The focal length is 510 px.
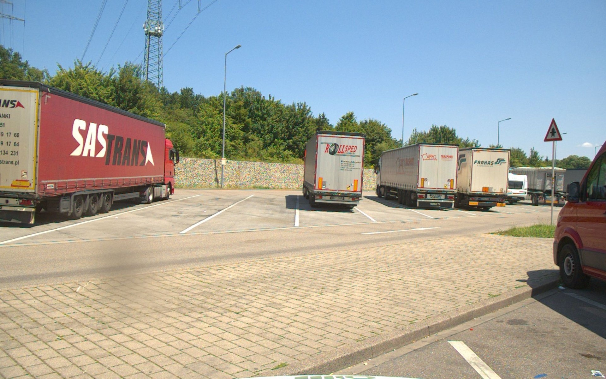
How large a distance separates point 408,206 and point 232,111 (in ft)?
90.1

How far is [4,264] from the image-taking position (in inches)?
359

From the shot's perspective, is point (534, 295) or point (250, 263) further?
point (250, 263)

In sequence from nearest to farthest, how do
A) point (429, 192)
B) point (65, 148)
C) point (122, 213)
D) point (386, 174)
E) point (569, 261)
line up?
1. point (569, 261)
2. point (65, 148)
3. point (122, 213)
4. point (429, 192)
5. point (386, 174)

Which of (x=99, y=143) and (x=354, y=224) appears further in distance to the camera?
(x=354, y=224)

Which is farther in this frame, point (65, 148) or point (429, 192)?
point (429, 192)

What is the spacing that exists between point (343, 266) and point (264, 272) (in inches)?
56.8

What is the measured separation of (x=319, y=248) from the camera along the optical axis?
11990 mm

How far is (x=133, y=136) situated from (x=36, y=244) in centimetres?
1121

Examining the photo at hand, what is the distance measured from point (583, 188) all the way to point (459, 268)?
234 centimetres

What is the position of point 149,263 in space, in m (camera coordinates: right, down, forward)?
(-2.86, 1.33, 9.22)

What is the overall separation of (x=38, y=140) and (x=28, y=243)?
3.44 m

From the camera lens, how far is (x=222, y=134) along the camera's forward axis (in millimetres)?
52218

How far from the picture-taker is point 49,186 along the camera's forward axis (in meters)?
15.3

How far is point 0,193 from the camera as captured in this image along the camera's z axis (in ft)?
48.2

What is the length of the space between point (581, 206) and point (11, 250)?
11060mm

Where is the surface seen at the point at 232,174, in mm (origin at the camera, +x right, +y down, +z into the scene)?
(-7339, -1082, 49592)

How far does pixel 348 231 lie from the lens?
16664 mm

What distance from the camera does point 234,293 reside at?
6527 millimetres

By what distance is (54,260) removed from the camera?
9.69m

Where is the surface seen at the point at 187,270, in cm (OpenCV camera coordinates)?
(-184, 123, 778)

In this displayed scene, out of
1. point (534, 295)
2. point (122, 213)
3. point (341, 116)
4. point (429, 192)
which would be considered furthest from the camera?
point (341, 116)

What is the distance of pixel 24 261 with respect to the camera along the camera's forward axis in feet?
31.0
